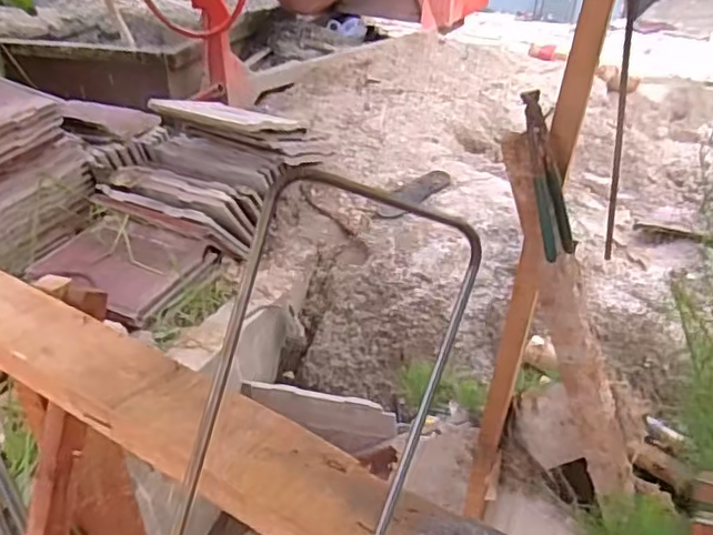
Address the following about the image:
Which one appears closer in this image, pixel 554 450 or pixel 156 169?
pixel 554 450

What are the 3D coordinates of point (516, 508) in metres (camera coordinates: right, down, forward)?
(0.310, 0.466, 1.306)

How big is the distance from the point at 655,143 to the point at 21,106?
2.019 metres

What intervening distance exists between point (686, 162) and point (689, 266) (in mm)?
738

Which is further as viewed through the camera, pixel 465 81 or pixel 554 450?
pixel 465 81

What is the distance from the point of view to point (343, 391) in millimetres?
1686

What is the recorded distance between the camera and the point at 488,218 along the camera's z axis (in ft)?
5.978

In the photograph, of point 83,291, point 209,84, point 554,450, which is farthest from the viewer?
point 209,84

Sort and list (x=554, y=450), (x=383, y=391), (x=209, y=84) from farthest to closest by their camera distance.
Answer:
1. (x=209, y=84)
2. (x=383, y=391)
3. (x=554, y=450)

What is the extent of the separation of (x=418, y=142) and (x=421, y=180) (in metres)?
0.251

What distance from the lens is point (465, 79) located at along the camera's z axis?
2576 mm

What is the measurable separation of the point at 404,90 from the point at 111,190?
1.152 metres

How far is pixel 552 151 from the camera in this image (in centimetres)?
86.1

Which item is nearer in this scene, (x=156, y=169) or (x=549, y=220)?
(x=549, y=220)

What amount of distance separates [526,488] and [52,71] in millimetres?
2096

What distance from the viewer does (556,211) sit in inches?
34.23

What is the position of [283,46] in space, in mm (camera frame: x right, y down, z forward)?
(-283, -862, 2632)

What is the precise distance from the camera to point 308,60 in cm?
260.6

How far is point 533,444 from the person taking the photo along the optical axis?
1.227 meters

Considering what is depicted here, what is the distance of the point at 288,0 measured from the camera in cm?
239.8

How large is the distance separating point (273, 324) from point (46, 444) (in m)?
0.722

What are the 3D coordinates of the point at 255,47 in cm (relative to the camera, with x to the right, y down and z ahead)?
(-38.6, -84.7, 259.9)

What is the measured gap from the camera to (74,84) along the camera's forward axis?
2.380m
